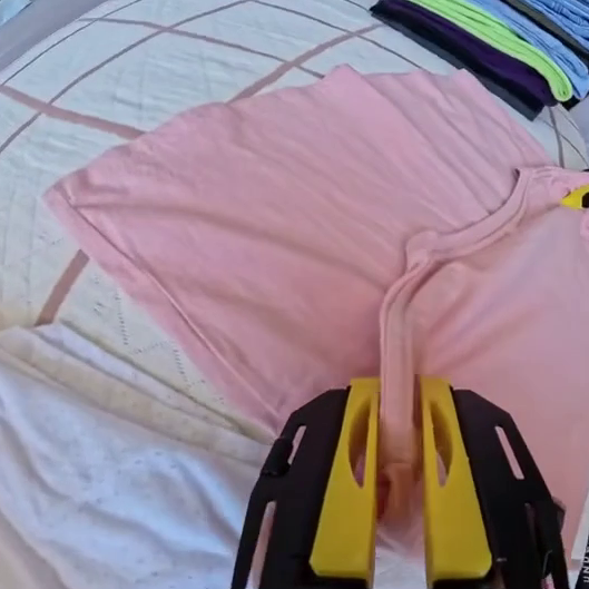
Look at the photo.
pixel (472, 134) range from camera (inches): 12.0
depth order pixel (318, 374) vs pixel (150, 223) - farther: pixel (150, 223)
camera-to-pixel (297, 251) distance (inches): 7.5
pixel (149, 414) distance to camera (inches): 5.1
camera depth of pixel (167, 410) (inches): 5.3
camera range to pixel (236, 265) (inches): 7.1
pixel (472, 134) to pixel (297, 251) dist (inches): 10.9
